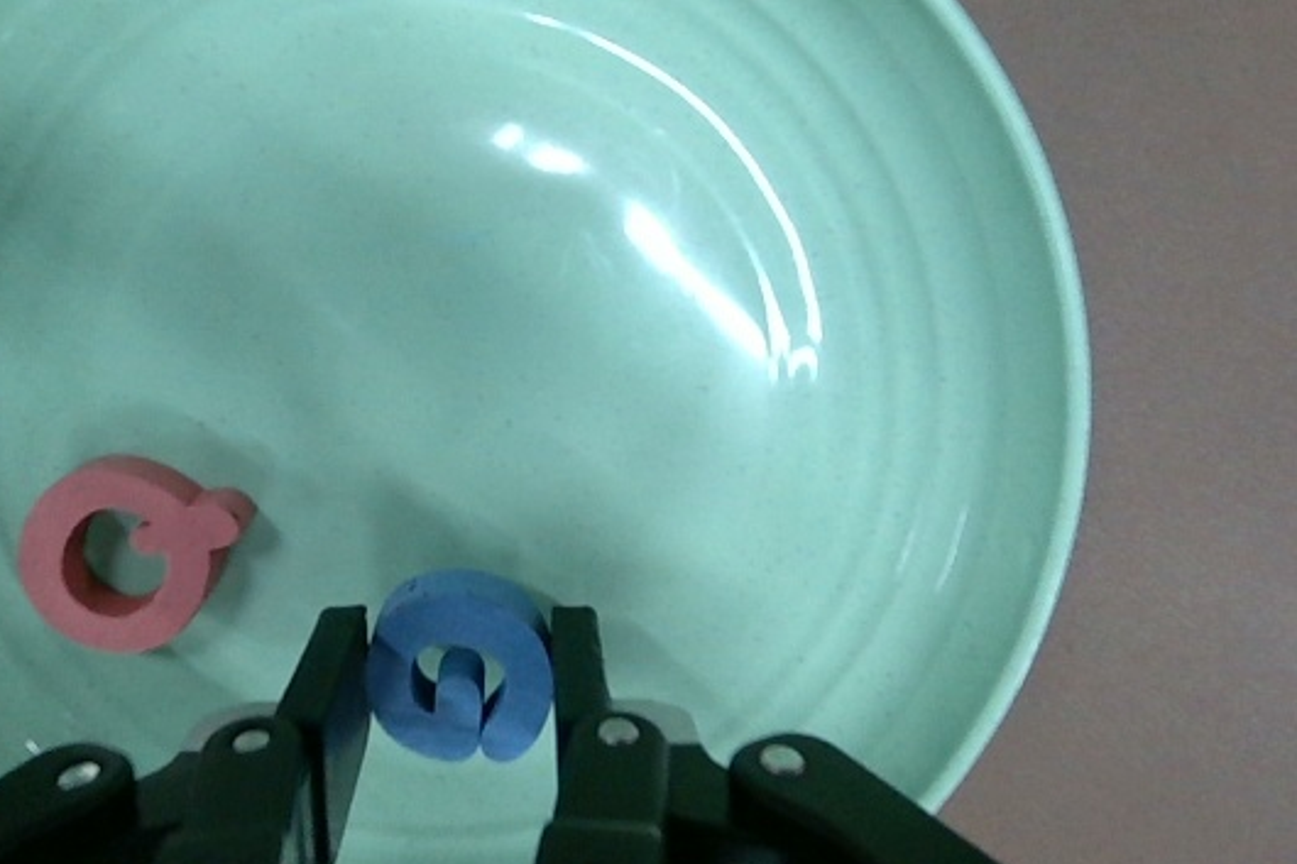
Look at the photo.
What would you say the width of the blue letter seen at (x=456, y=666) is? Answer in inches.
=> 1.1
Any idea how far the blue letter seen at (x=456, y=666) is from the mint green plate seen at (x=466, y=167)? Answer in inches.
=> 3.1
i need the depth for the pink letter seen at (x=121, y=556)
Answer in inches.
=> 6.4
